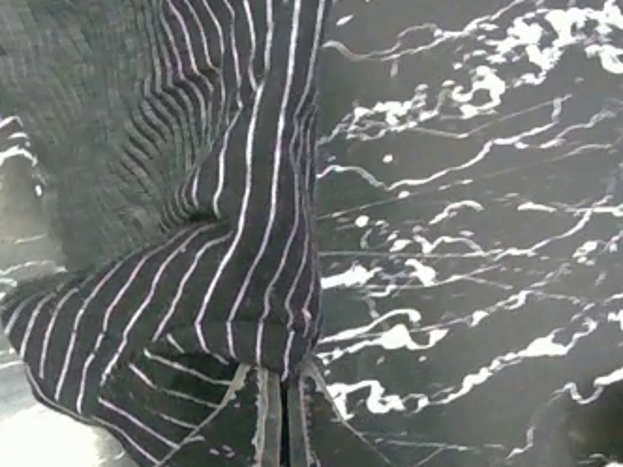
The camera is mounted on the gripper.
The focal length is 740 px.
Tell me how far it is between the spot at pixel (53, 449) and the spot at pixel (505, 239).
[A] 49 cm [B] 33 cm
Answer: [B]
Range to the spot at pixel (53, 449)?
[A] 41 cm [B] 4 cm [C] 19 cm [D] 9 cm
Answer: [A]
Can you tell if the spot at pixel (0, 145) is closer to the camera than the spot at pixel (505, 74)?
[A] Yes [B] No
Answer: [A]
does the camera sit more than 66 cm from the spot at pixel (505, 239)
[A] Yes [B] No
Answer: [B]
